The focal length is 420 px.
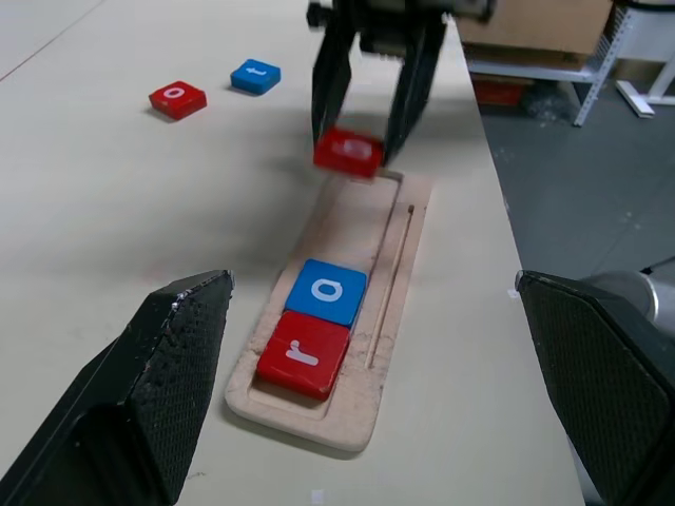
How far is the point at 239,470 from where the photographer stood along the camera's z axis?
0.146 metres

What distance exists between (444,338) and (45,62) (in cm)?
39.5

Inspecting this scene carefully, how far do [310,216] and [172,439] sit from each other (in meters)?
0.175

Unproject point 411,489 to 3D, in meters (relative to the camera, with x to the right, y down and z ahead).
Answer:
(0.027, 0.083, 0.144)

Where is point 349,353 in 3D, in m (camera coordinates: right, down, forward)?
(0.006, 0.042, 0.174)

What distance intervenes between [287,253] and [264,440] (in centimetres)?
9.4

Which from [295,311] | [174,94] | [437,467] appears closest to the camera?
[437,467]

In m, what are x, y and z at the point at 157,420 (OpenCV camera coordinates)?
(-0.027, 0.025, 0.063)

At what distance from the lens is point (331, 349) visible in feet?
0.560

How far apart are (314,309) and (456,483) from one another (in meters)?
0.086

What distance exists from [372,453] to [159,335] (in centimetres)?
11.4

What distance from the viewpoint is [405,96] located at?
189 millimetres

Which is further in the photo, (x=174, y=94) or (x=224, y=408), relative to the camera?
(x=174, y=94)

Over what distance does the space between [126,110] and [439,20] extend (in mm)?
231

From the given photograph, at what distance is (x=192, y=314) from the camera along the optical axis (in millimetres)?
77

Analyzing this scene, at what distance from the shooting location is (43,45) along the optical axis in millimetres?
371

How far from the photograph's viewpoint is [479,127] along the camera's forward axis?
12.19 inches

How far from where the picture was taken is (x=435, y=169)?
0.270 meters

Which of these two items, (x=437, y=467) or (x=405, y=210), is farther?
(x=405, y=210)

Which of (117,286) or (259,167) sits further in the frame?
(259,167)

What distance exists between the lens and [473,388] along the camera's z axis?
0.561 feet

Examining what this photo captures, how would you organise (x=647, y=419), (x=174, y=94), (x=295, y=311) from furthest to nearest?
(x=174, y=94) → (x=295, y=311) → (x=647, y=419)

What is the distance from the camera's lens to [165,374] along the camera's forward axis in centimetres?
6.5
